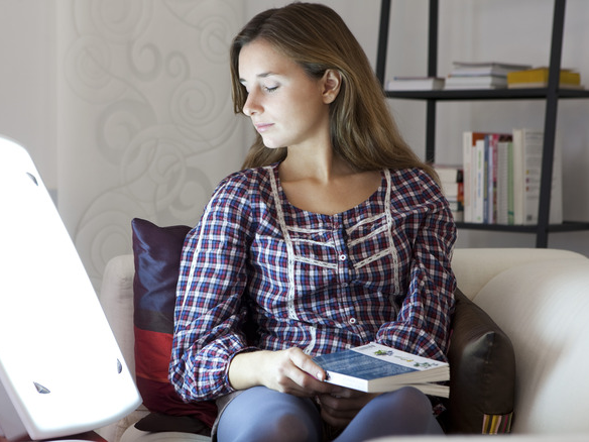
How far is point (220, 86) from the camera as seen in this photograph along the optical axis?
9.21 feet

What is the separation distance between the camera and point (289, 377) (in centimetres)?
132

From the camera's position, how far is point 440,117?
329 cm

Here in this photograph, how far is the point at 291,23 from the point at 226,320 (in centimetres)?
58

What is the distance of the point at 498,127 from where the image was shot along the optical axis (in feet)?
10.2

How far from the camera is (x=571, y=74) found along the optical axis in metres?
2.73

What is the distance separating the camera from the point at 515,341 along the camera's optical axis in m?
1.56

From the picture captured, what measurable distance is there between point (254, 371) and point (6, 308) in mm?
436

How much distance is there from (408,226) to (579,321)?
0.36m

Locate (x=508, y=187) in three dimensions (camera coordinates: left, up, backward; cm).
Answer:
(-70, 11, -279)

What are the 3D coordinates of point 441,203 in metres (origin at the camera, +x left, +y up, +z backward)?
(-0.29, 0.03, -1.68)

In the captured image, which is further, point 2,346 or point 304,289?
point 304,289

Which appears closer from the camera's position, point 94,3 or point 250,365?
point 250,365

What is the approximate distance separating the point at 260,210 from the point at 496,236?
178 cm

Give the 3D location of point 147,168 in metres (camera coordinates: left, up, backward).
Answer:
(0.47, 0.17, -2.70)

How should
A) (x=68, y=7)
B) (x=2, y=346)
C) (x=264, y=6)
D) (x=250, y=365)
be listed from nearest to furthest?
(x=2, y=346) < (x=250, y=365) < (x=68, y=7) < (x=264, y=6)

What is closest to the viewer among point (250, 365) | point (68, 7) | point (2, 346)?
point (2, 346)

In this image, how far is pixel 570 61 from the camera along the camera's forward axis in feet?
9.54

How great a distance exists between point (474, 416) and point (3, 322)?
2.57ft

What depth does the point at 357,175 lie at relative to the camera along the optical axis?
173 centimetres

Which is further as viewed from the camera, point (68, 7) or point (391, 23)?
point (391, 23)

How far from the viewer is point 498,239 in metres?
3.15

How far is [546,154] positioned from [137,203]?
1287mm
